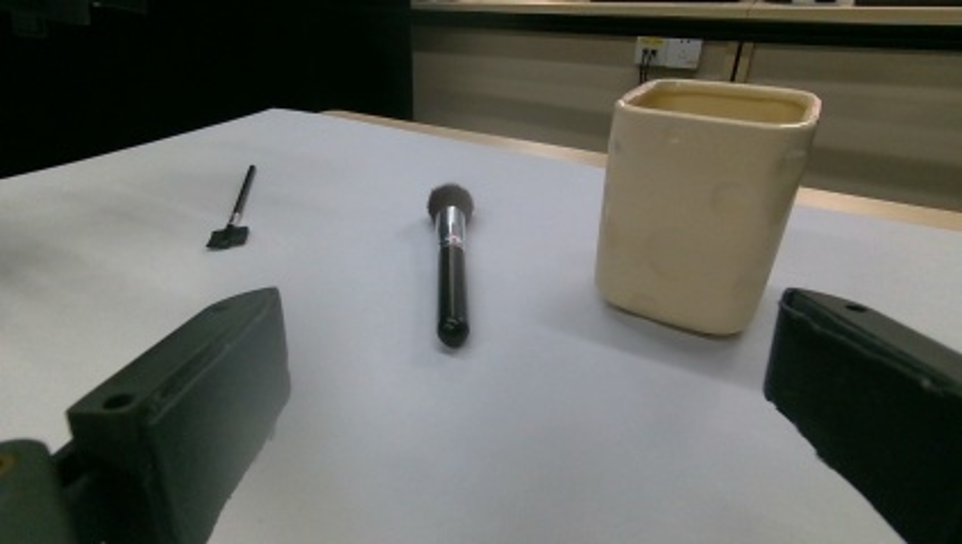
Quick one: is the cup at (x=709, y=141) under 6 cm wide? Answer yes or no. no
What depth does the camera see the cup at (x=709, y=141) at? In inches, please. 7.9 in
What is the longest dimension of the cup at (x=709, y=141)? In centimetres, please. 13.0 cm
